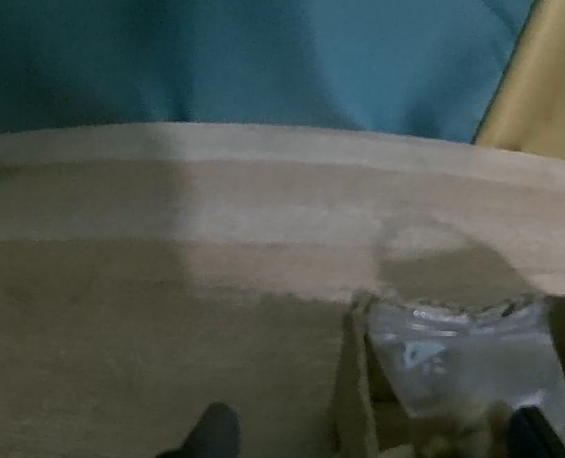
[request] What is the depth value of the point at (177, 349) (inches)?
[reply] ~7.8 in
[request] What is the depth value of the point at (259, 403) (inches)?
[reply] ~7.0 in
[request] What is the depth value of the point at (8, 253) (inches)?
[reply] ~9.6 in
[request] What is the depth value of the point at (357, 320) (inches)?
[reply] ~5.1 in
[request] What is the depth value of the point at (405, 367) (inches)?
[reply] ~4.9 in
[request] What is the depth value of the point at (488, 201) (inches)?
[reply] ~12.6 in
